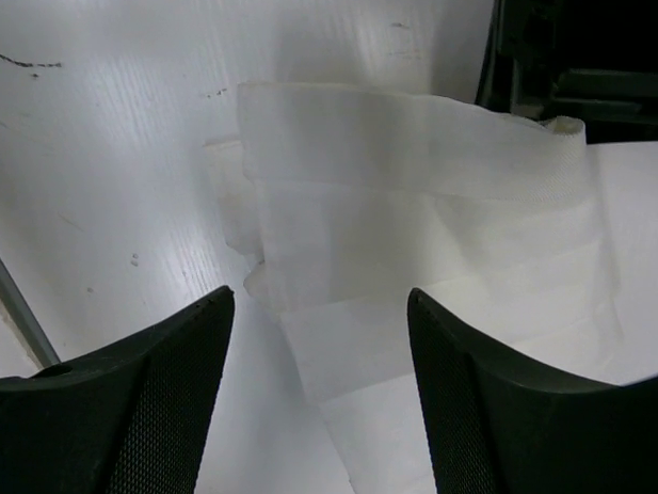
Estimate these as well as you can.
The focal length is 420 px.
- Depth reading at pixel <550, 124>?
A) 0.06 m
B) 0.20 m
C) 0.11 m
D) 0.03 m
- B) 0.20 m
- Pixel <395, 409> — depth?
A) 0.25 m
B) 0.39 m
- A) 0.25 m
- From the camera, how far is pixel <608, 328>?
A) 0.28 m
B) 0.40 m
C) 0.20 m
- A) 0.28 m
- Pixel <22, 295> and pixel <164, 30>: which one is nearer to the camera?
A) pixel <22, 295>
B) pixel <164, 30>
- B) pixel <164, 30>
